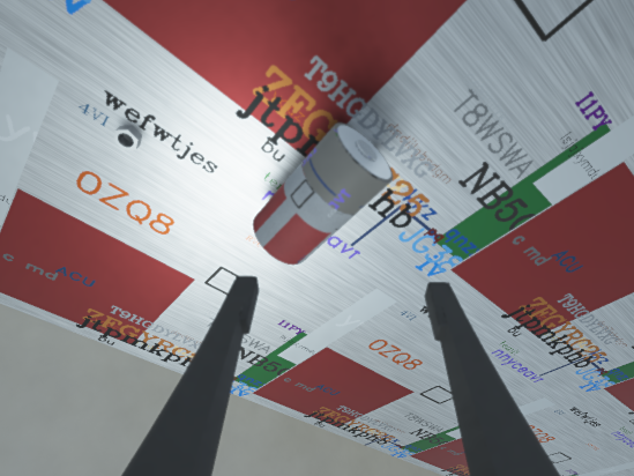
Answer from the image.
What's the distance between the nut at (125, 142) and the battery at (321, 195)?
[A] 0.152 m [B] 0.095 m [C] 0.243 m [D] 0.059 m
B
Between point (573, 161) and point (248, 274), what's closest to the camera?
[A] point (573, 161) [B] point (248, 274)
A
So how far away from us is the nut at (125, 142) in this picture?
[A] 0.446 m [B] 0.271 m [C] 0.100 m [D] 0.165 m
D
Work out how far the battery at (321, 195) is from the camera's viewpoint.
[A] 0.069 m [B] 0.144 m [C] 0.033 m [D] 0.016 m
B
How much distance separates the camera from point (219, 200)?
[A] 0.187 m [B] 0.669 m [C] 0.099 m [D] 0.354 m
A
